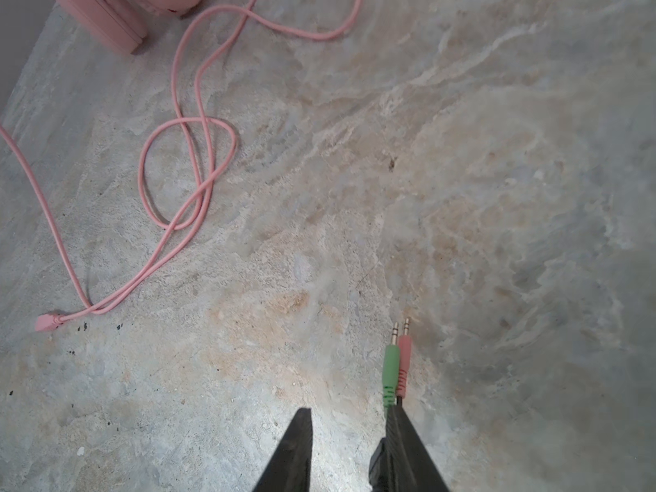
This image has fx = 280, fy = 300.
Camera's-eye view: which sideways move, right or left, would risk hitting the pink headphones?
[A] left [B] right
[A] left
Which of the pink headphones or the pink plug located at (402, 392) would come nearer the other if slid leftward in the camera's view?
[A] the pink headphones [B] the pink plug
[B] the pink plug
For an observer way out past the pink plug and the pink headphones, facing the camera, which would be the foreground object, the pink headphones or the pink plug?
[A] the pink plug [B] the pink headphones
[B] the pink headphones
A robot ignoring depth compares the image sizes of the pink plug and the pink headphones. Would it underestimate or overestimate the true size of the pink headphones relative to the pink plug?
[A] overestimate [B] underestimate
[B] underestimate
